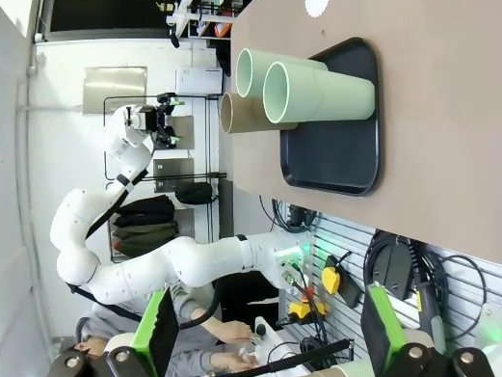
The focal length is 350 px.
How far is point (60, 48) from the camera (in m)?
3.65
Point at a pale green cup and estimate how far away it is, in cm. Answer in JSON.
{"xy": [301, 94], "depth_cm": 44.6}
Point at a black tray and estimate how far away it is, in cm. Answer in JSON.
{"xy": [327, 155], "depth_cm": 65.6}
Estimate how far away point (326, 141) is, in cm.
65.3
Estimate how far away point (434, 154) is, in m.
0.41
